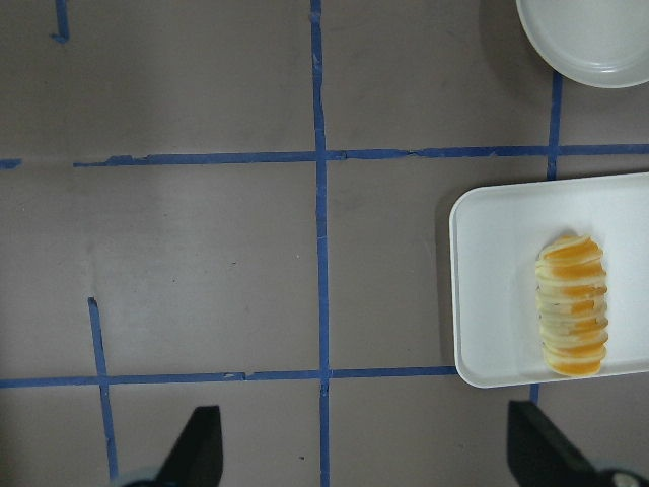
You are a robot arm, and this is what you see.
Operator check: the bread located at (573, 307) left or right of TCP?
Right
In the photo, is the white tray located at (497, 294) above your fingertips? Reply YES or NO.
YES
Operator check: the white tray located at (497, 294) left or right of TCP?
Right
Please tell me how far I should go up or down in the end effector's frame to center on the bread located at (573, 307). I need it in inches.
Down: 1.6in
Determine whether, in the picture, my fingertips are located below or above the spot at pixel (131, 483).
Above
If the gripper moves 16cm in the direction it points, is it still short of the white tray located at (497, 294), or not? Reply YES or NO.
YES
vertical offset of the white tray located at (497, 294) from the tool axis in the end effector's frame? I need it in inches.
Down: 1.4in
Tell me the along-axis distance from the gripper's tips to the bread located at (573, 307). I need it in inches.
Around 12.1in
